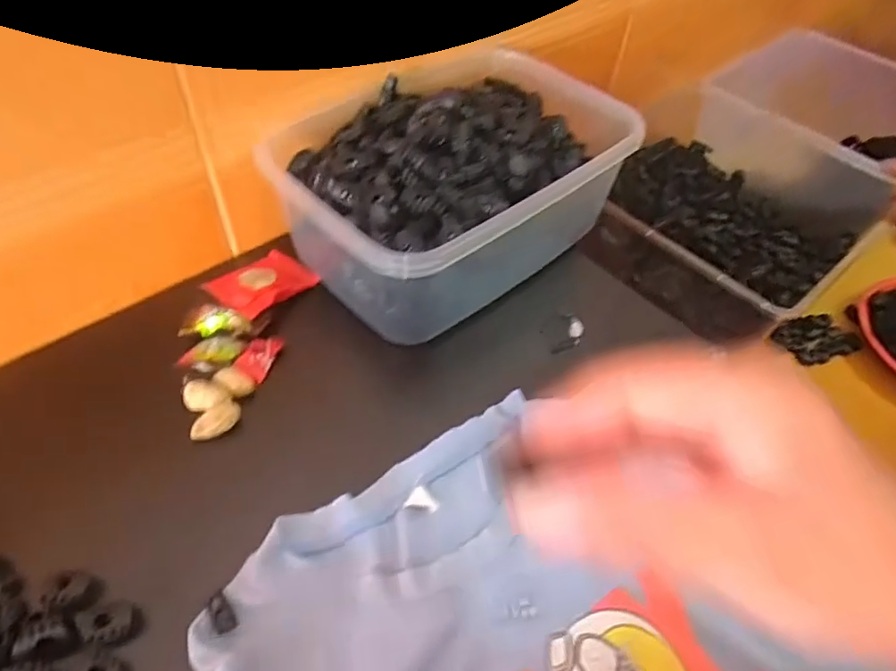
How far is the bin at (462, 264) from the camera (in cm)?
42.3
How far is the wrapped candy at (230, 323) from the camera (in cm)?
37.1
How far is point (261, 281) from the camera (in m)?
0.39
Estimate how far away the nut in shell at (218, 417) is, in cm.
32.7
